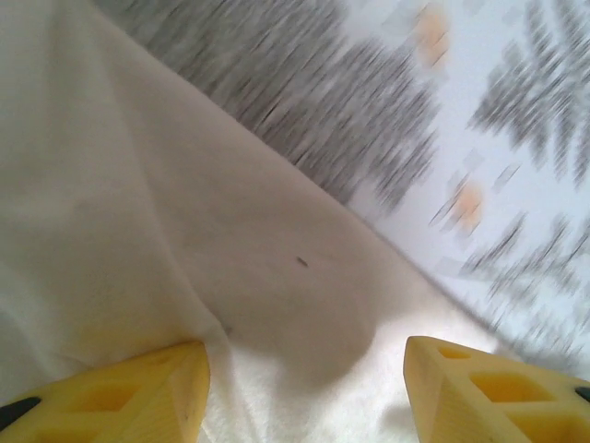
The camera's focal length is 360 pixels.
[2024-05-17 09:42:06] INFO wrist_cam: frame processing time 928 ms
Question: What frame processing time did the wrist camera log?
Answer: The wrist camera logged a frame processing time of 928 ms.

Question: Tell me the gap between the fingertips and the cream cloth at (184, 231). In cm, please.
Answer: About 4.4 centimetres

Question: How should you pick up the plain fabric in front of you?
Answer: Pinch a raised fold gently between your fingers and lift slowly so it doesn't snag or slip.

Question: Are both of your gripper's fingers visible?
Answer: Yes, both are partly visible.

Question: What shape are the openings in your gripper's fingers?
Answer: The openings look roughly like rounded four-sided slots.

